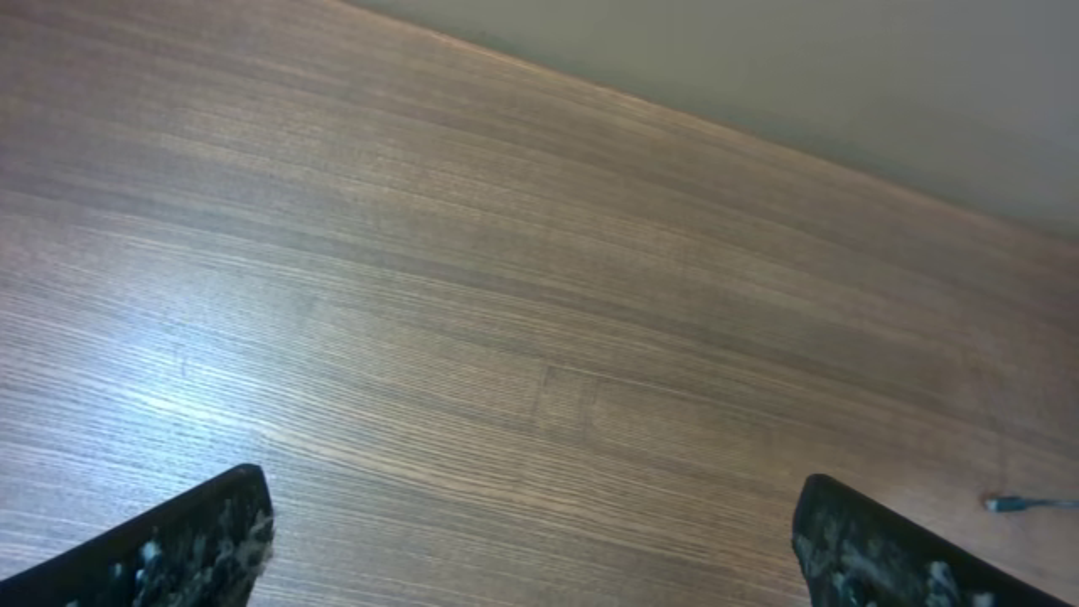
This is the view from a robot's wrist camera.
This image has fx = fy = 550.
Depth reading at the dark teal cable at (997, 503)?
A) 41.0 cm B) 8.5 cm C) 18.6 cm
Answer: A
